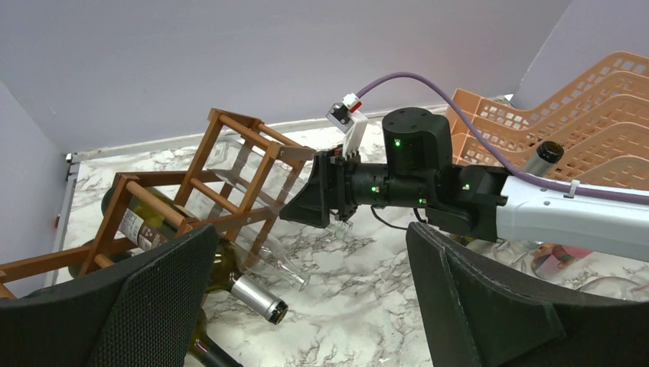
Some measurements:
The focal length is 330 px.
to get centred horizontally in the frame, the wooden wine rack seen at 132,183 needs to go right.
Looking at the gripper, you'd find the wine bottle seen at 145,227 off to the left in this shot.
